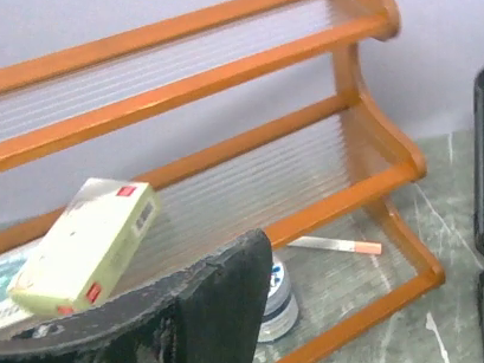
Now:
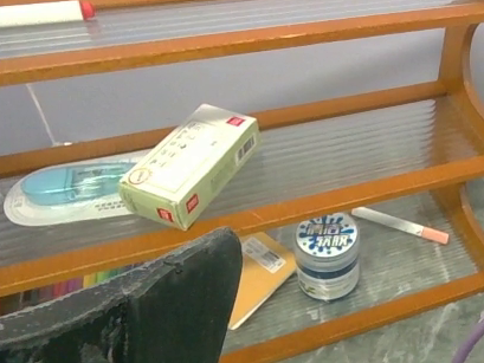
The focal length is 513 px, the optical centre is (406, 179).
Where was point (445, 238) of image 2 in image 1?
[379, 248]
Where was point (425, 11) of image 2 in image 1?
[296, 42]
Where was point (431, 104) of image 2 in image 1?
[336, 119]
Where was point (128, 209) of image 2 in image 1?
[26, 312]
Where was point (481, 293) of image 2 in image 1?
[424, 295]
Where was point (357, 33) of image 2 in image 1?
[225, 84]
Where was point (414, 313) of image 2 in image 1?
[361, 332]
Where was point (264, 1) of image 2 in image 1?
[121, 65]
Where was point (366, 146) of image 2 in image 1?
[273, 181]
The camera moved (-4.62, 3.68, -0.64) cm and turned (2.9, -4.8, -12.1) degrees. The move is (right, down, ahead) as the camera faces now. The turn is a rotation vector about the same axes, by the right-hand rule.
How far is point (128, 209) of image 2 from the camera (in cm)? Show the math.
In image 1: (26, 312)
Lens distortion: too large to triangulate
Depth by eye ≈ 39.3 cm
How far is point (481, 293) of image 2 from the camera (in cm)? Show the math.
In image 1: (424, 295)
Lens distortion: small
Without the rotation = (424, 295) rotated by (-2.9, 4.8, 12.1) degrees = (439, 329)
Shift in x = 439 - 481 = -42 px
Pixels from centre = 439 - 406 = 33 px
Depth = (focal length * move right - pixels from centre * move ahead) / shift = (513 * (-4.62) - 33 * (-0.64)) / (-42) = (-2370.06 - (-21.12)) / (-42) = -2348.94 / (-42) = 55.9 cm
